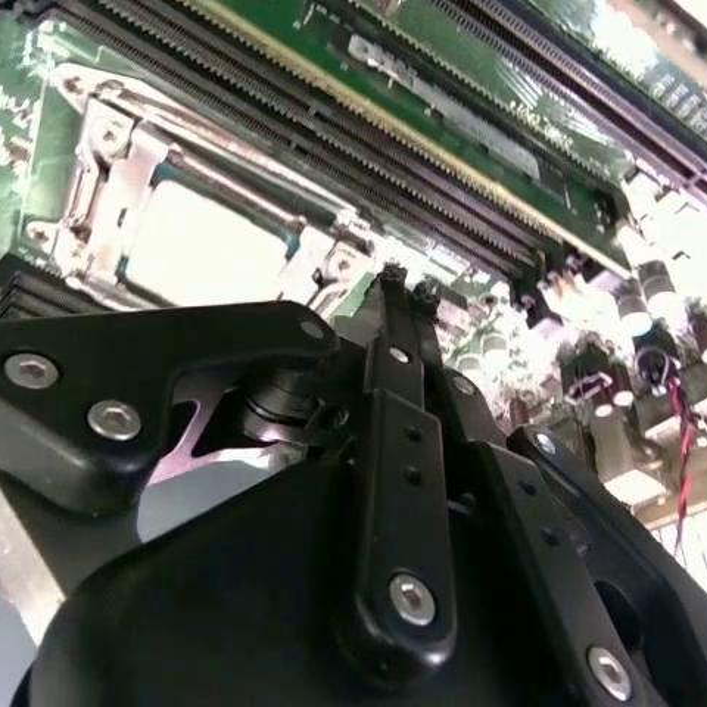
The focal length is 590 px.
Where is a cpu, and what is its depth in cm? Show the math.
Location: (196, 243)
Edges: (140, 225), (275, 292)
Size in pixels = √((275 − 140)² + (292 − 225)²) = 151 px
Actual size ≈ 4.3 cm
Depth = focal length × actual size ÷ size in pixels = 590 × 4.3 ÷ 151 = 16.8 cm
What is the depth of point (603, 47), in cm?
12.1
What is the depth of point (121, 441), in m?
0.070
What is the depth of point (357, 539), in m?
0.068
